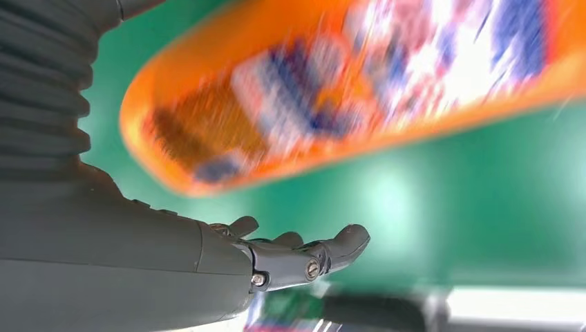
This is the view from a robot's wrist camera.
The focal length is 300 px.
distance camera point (566,110)
In cm, please.
Answer:
About 18 cm
I'd like the distance from the camera to point (539,115). In cm, please.
Answer:
About 19 cm
Estimate depth: point (516,121). In cm, please.
Answer:
About 19 cm
